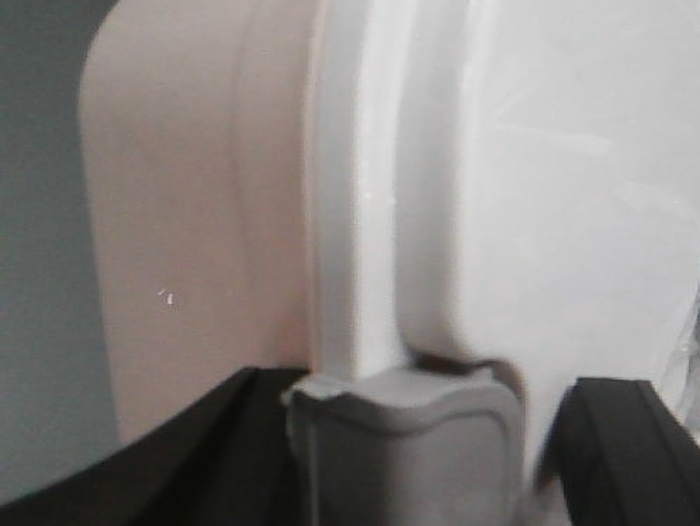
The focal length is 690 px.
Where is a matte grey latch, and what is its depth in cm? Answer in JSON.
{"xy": [401, 471], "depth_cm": 8.5}
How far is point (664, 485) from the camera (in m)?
0.084
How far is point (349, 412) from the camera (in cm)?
8.5
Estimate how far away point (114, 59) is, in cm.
11.9
